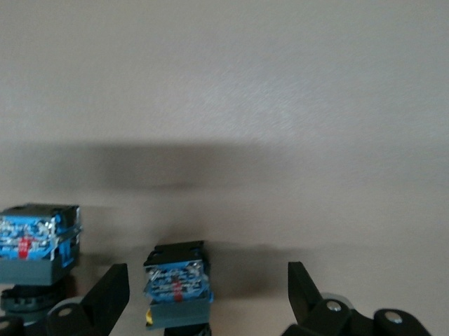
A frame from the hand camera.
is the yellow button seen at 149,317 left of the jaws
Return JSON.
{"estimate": true}
